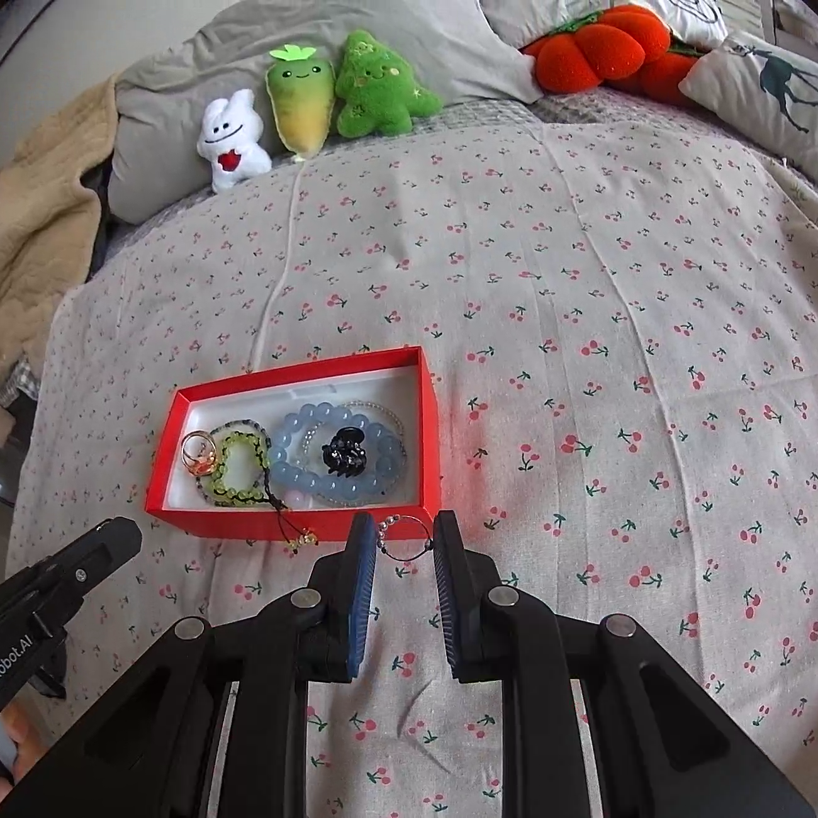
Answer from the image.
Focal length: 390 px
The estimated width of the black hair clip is 2.2 cm.
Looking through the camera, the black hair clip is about 19.6 cm away.
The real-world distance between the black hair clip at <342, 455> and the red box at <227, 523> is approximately 8.4 cm.
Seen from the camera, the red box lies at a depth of 20.4 cm.
